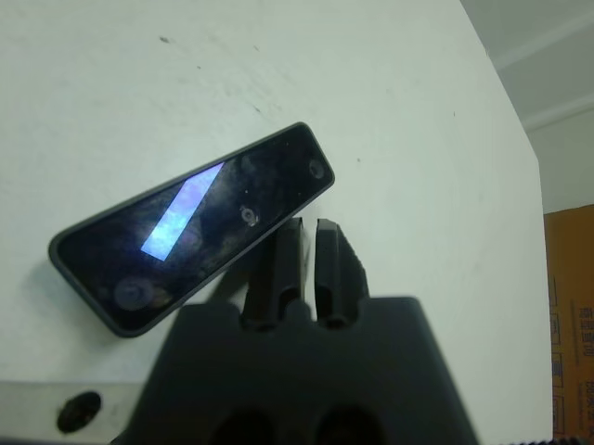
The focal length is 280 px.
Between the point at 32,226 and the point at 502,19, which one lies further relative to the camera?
the point at 502,19

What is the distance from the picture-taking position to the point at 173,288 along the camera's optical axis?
0.075 meters

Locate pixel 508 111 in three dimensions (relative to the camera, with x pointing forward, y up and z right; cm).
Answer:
(41.7, 19.4, 30.9)

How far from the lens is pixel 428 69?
0.780 ft

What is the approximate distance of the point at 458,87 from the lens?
11.05 inches

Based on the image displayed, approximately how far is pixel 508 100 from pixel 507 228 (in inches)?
9.83

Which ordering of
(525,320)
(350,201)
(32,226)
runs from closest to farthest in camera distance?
(32,226) → (350,201) → (525,320)

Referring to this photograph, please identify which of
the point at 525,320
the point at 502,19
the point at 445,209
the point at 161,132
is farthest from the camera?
the point at 502,19

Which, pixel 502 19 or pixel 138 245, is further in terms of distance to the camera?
pixel 502 19

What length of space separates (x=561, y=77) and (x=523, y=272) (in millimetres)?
2497

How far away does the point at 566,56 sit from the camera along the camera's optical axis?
5.883 ft

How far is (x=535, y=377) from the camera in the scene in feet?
1.003

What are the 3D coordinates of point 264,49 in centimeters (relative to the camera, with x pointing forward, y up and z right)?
(12.2, 8.3, -1.8)

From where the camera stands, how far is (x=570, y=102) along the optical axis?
6.479ft

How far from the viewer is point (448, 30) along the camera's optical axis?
0.293m

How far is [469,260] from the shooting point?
0.763ft

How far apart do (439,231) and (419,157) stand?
0.057 m

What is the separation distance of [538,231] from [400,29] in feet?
1.273

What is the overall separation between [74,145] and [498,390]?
0.319m

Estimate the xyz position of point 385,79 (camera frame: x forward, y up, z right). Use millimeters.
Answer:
(187, 108, 54)

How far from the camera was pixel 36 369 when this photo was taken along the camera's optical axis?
0.203 ft

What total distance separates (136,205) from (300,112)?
0.284 ft

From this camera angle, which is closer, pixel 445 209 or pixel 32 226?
pixel 32 226
